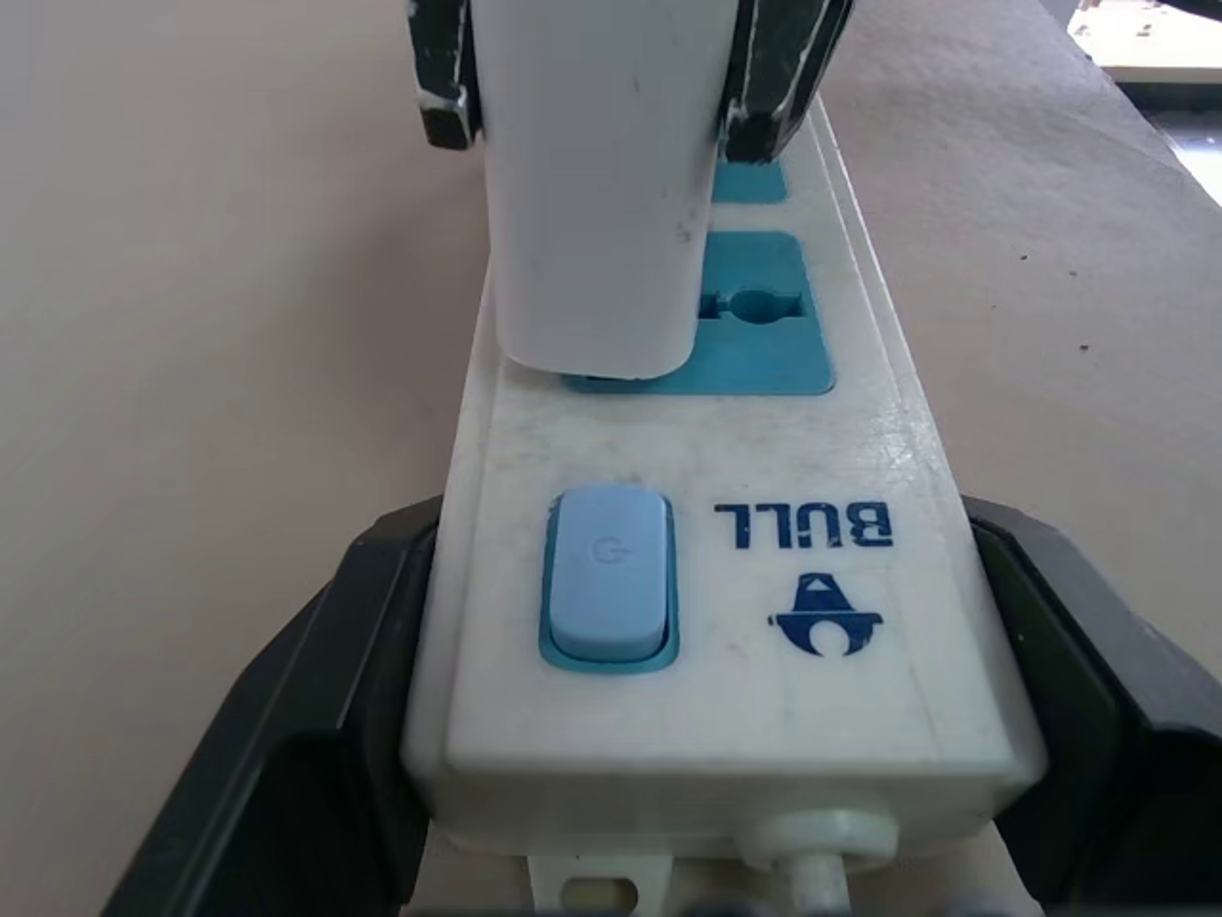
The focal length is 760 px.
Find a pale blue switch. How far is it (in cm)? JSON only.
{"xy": [608, 575], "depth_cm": 7.4}
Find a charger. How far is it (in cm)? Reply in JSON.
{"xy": [596, 191], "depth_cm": 7.5}
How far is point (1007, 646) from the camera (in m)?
0.07
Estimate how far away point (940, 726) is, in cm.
6.8
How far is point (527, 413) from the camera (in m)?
0.09
